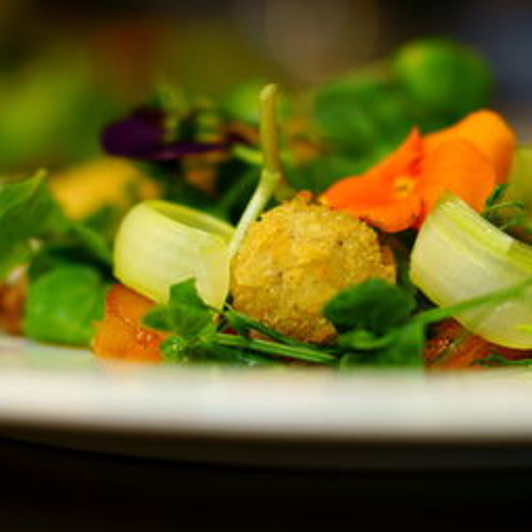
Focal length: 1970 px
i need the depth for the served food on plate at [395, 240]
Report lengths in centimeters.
37.9 centimeters

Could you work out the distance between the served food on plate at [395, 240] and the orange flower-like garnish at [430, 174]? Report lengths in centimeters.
1.5 centimeters

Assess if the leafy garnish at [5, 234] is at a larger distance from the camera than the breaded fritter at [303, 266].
yep

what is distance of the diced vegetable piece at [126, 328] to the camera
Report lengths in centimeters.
38.1 centimeters

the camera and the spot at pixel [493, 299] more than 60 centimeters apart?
nope

